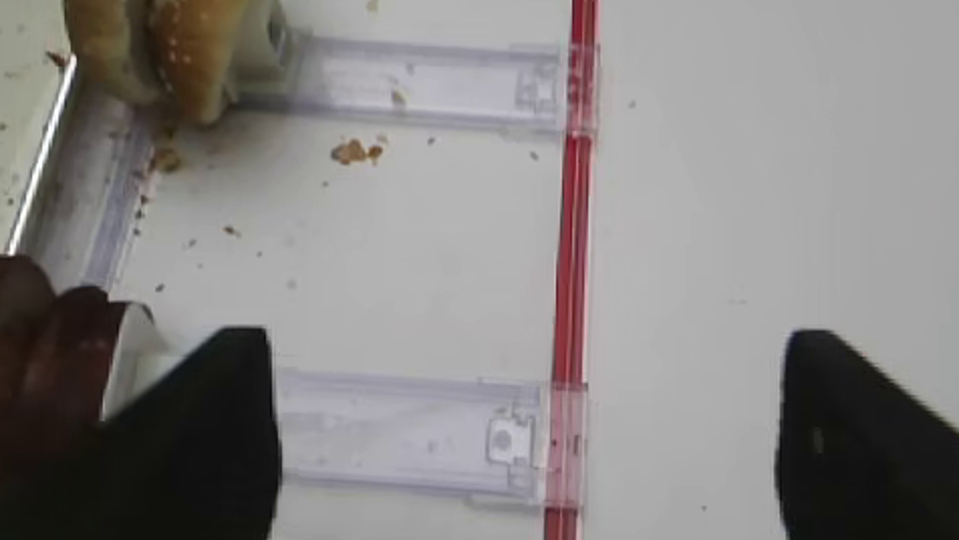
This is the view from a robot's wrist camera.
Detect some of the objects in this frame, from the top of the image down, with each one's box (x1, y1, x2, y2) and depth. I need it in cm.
- clear plastic holder: [236, 34, 598, 137], 38.4 cm
- brown sausage: [10, 286, 125, 461], 26.8 cm

